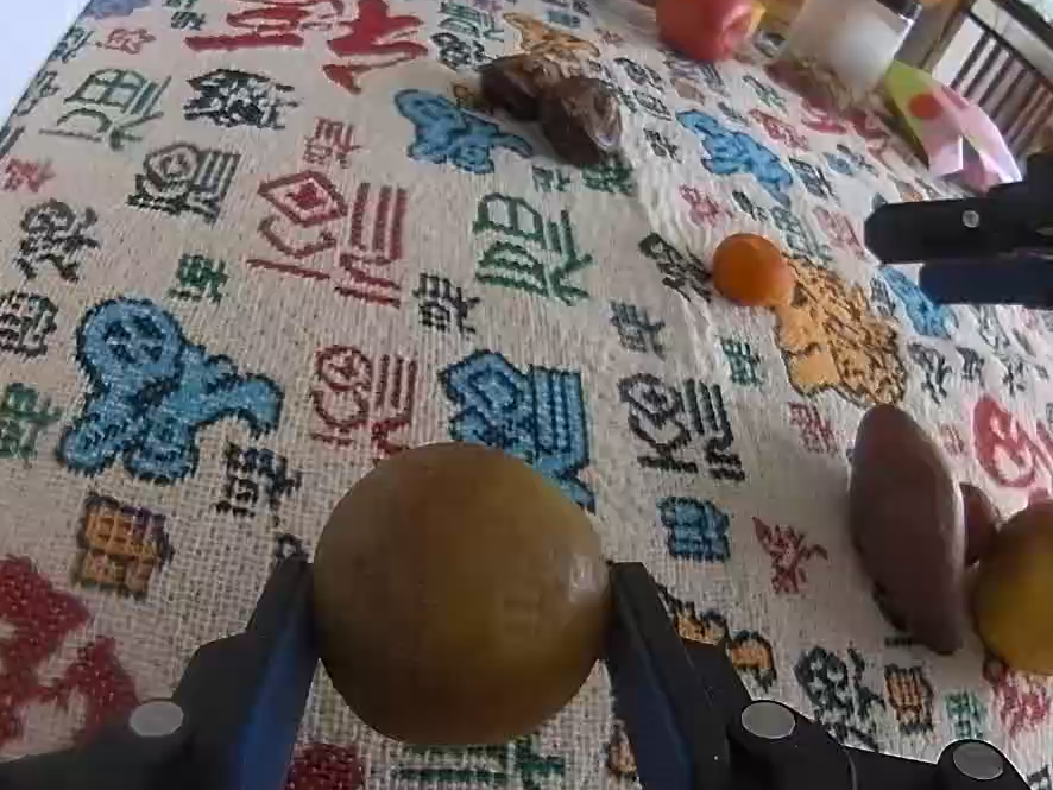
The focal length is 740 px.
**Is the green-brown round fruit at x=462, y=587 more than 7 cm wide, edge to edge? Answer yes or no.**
No.

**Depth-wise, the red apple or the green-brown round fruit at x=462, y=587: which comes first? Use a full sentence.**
Out of the red apple and the green-brown round fruit at x=462, y=587, closest to the camera is the green-brown round fruit.

